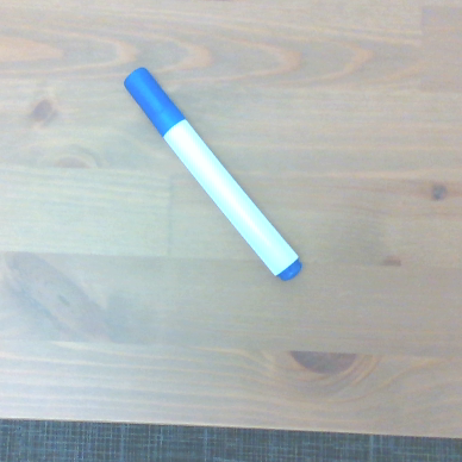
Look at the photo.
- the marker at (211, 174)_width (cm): 1.5
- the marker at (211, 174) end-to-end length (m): 0.134
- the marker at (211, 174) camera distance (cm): 36.8
